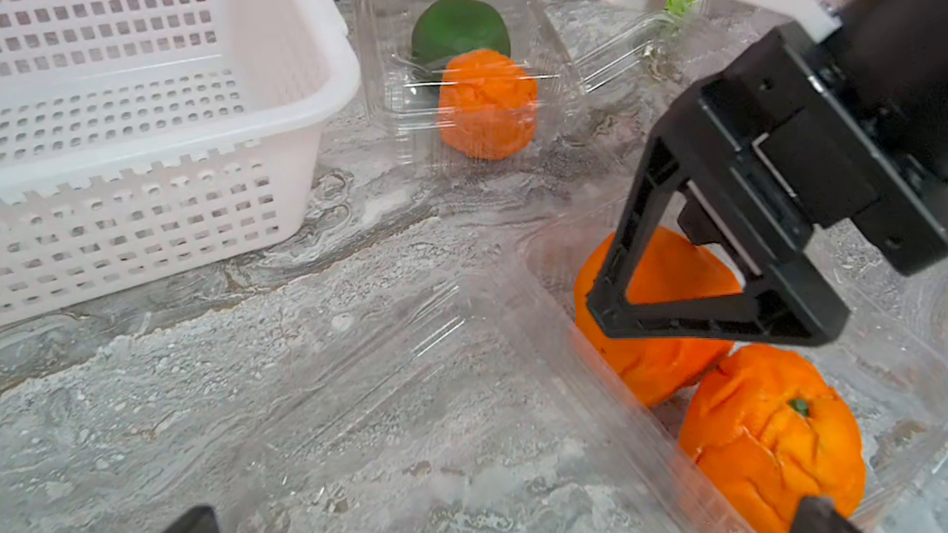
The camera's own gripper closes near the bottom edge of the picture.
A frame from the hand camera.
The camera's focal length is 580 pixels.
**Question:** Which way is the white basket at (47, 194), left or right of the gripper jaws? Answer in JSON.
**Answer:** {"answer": "left"}

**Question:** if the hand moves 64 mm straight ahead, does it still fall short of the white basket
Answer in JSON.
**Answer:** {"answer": true}

